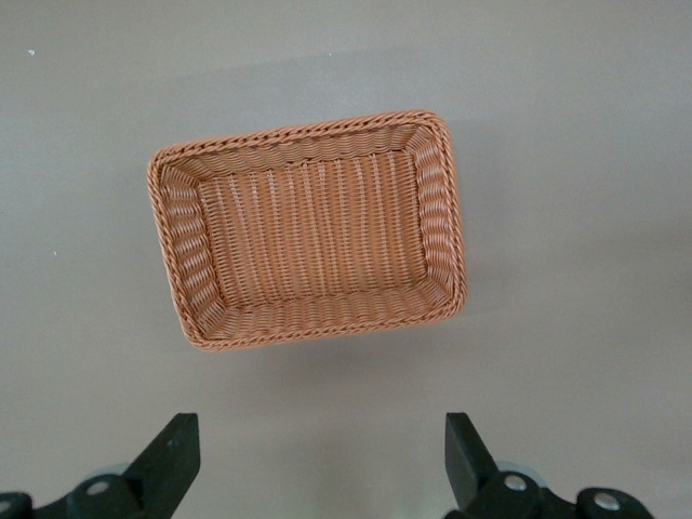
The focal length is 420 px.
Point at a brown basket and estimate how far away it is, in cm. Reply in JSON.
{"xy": [310, 231], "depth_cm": 53.3}
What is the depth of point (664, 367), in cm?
57.3
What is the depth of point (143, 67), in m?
0.497
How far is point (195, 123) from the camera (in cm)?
51.0
